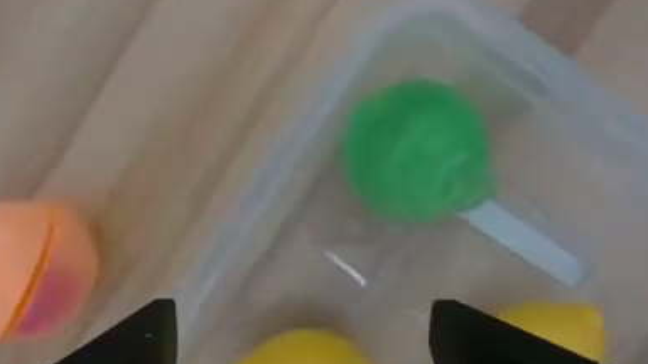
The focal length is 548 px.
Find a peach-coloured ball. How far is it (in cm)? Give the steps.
Pixel: (17, 268)
Opposite edges: (15, 202), (24, 340)
Size in pixels = sqrt((24 - 15)^2 + (340 - 202)^2) = 138 px
Real size: about 4.9 cm
Distance from the camera = focal length * real size / size in pixels = 548 * 4.9 / 138 = 19.5 cm
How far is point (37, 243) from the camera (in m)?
0.190
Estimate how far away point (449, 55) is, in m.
0.214
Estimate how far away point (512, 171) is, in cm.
22.3
